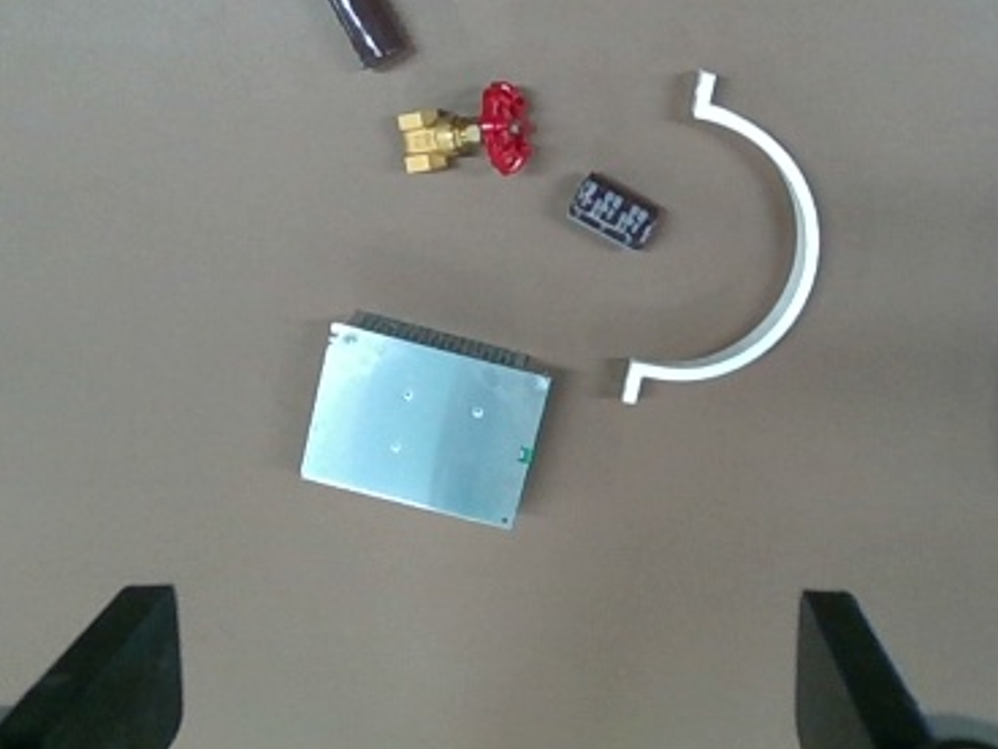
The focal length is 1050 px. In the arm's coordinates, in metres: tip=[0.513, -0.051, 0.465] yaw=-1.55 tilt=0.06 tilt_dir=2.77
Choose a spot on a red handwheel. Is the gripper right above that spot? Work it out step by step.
Red handwheel: at (505, 128)
Where the gripper would land: (554, 243)
Offset right in the picture ~ -0.025 m
Offset up in the picture ~ 0.070 m
Picture right, in the arm's axes = (cos(yaw), sin(yaw)) = (cos(-1.55), sin(-1.55)) = (0.021, -1.000)
Picture up, in the arm's axes = (-sin(yaw), cos(yaw)) = (1.000, 0.021)
Move = offset right * picture right + offset up * picture up = -0.025 * (0.021, -1.000) + 0.070 * (1.000, 0.021) = (0.069, 0.026) m
Target = tip + move = (0.513, -0.051) + (0.069, 0.026) = (0.582, -0.025) m
Length of the move = sqrt(0.069**2 + 0.026**2) = 0.074 m
Lined up (within 0.02 m)? 0.074 >= 0.02, so no
